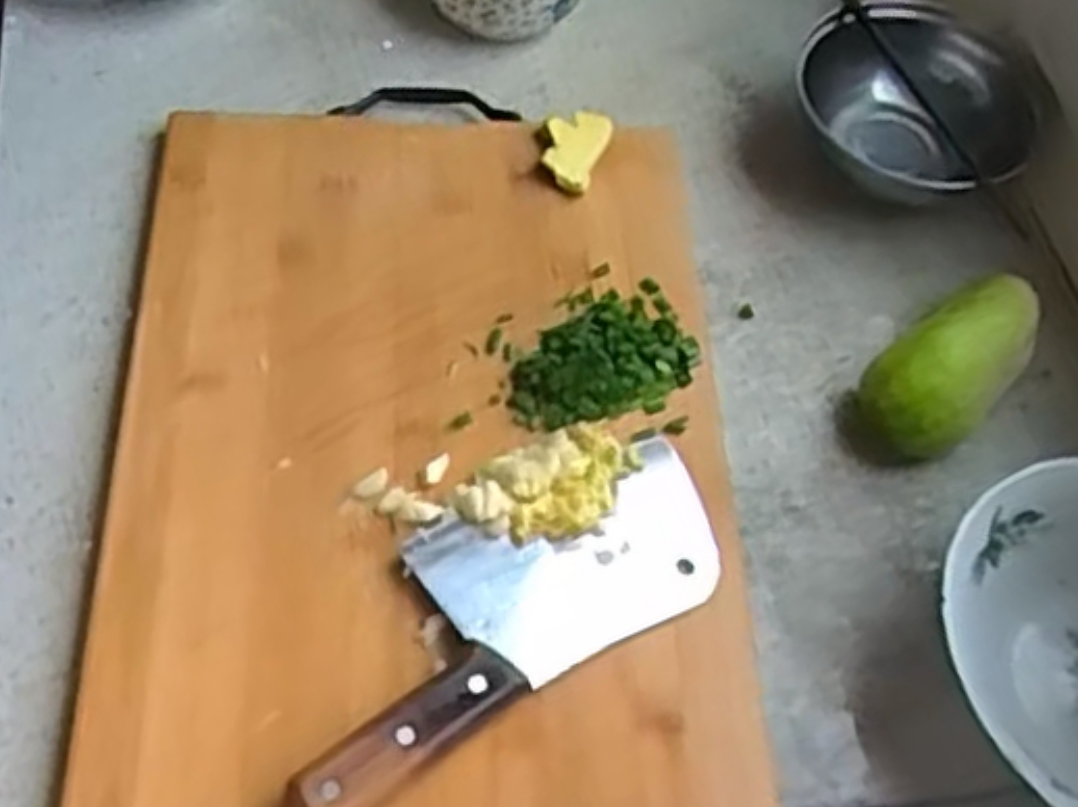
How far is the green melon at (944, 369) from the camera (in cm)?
63.4
